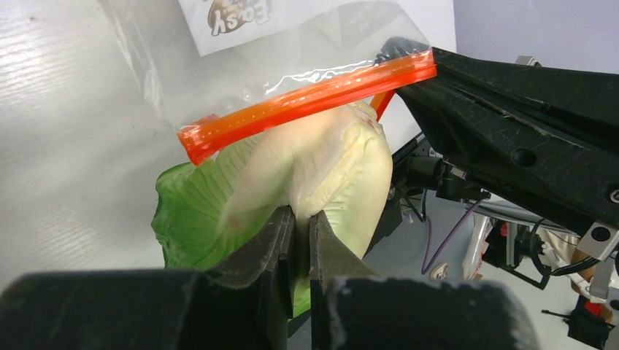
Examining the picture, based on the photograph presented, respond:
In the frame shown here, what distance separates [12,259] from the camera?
237 mm

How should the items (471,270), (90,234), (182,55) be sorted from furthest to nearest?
(471,270) → (182,55) → (90,234)

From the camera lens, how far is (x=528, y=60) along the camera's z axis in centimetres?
18.8

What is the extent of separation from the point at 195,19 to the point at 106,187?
0.575ft

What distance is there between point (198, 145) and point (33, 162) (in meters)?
0.205

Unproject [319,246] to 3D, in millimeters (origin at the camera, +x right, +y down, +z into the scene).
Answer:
(2, 20, 94)

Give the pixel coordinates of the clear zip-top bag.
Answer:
(241, 51)

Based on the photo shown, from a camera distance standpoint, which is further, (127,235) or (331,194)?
(127,235)

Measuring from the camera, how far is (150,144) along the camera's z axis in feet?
0.964

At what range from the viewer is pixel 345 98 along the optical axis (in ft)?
0.427

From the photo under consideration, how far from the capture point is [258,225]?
0.143 meters

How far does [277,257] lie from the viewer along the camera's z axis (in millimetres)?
87

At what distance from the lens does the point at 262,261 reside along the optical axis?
8.3cm

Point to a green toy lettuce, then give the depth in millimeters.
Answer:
(321,164), 134 millimeters

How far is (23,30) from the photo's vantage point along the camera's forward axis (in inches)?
8.85

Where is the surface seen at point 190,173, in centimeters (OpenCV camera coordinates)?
(-6.1, -0.2, 15.6)

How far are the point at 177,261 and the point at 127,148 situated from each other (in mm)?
174

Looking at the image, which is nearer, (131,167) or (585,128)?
(585,128)
